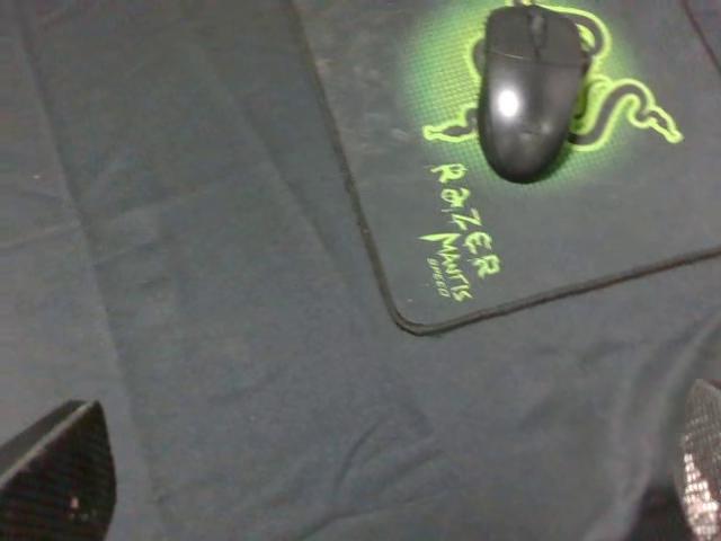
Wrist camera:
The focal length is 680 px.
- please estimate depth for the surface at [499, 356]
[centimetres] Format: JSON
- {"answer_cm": 36.8}
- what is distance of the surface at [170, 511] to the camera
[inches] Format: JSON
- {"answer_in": 13.3}
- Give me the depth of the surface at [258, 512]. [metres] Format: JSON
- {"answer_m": 0.338}
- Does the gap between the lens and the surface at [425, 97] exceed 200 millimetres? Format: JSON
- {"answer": true}
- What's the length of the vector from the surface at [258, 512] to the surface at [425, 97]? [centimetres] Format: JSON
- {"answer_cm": 25.2}
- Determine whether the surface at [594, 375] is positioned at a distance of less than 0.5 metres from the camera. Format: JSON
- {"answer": true}
